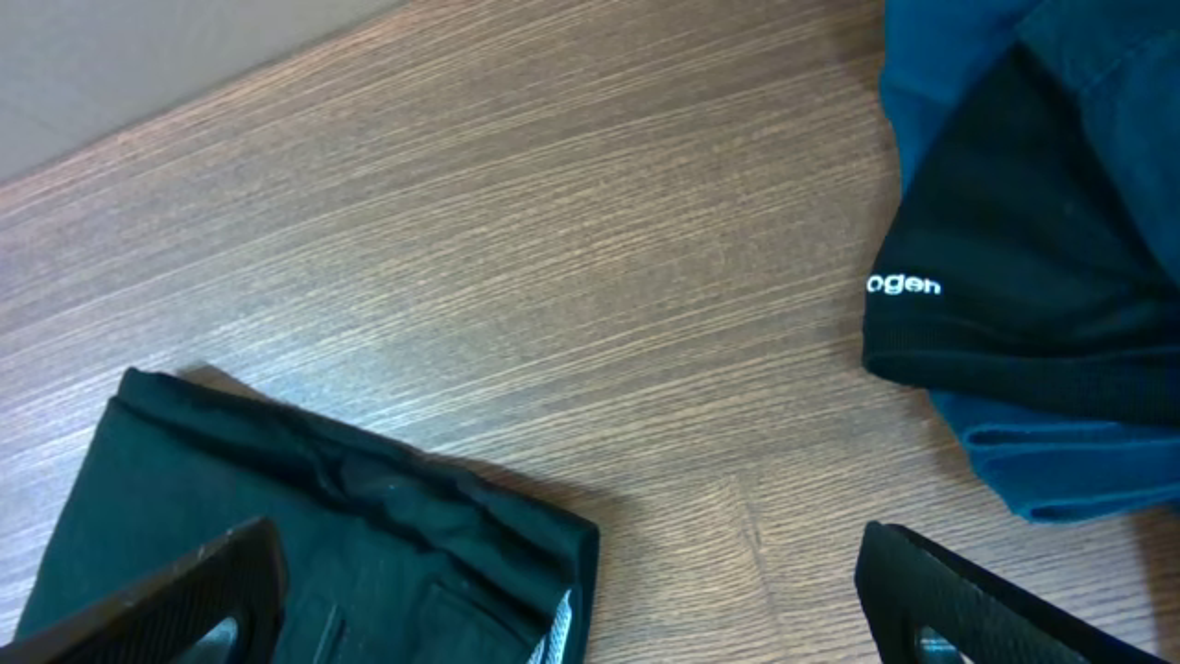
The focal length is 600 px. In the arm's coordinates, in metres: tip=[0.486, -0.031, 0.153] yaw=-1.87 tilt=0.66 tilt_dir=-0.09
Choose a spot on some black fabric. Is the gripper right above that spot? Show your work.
Black fabric: pixel (1042, 329)
Spot straight below the gripper: (648, 492)
Gap right in the picture ≈ 0.149 m
Gap up in the picture ≈ 0.062 m
Picture right, in the arm's axes = (cos(yaw), sin(yaw)) = (cos(-1.87), sin(-1.87)) = (-0.295, -0.956)
Picture up, in the arm's axes = (-sin(yaw), cos(yaw)) = (0.956, -0.295)
Move = gap right × picture right + gap up × picture up = 0.149 × (-0.295, -0.956) + 0.062 × (0.956, -0.295) = (0.015, -0.161) m
Goal = tip + move = (0.486, -0.031) + (0.015, -0.161) = (0.501, -0.192) m
Distance to move = √(0.015² + (-0.161)²) = 0.162 m
Lined up (within 0.02 m)? 0.162 ≥ 0.02, so no
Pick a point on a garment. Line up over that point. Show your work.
Garment: pixel (439, 565)
Spot straight below the gripper: (648, 492)
Gap right in the picture ≈ -0.089 m
Gap up in the picture ≈ -0.031 m
Picture right, in the arm's axes = (cos(yaw), sin(yaw)) = (cos(-1.87), sin(-1.87)) = (-0.295, -0.956)
Picture up, in the arm's axes = (-sin(yaw), cos(yaw)) = (0.956, -0.295)
Move = gap right × picture right + gap up × picture up = -0.089 × (-0.295, -0.956) + (-0.031) × (0.956, -0.295) = (-0.003, 0.094) m
Goal = tip + move = (0.486, -0.031) + (-0.003, 0.094) = (0.483, 0.063) m
Distance to move = √((-0.003)² + 0.094²) = 0.094 m
Lined up before moving (within 0.02 m)? 0.094 ≥ 0.02, so no
